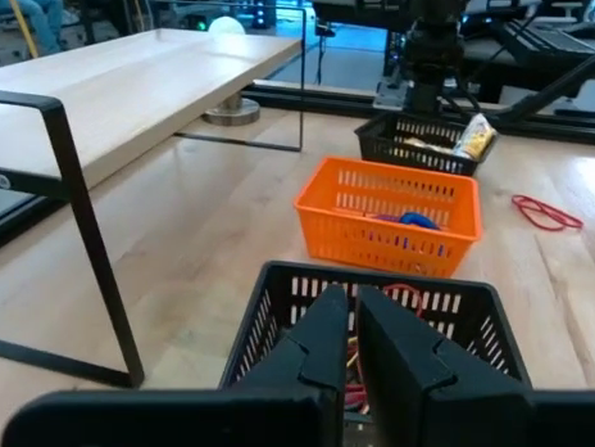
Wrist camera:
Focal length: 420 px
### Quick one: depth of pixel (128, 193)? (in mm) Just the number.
488

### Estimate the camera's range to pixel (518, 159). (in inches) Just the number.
23.1

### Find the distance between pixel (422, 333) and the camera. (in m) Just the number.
0.075

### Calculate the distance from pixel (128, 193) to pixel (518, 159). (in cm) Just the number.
52.8

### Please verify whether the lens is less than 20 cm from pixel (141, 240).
no

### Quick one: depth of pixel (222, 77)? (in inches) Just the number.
13.6

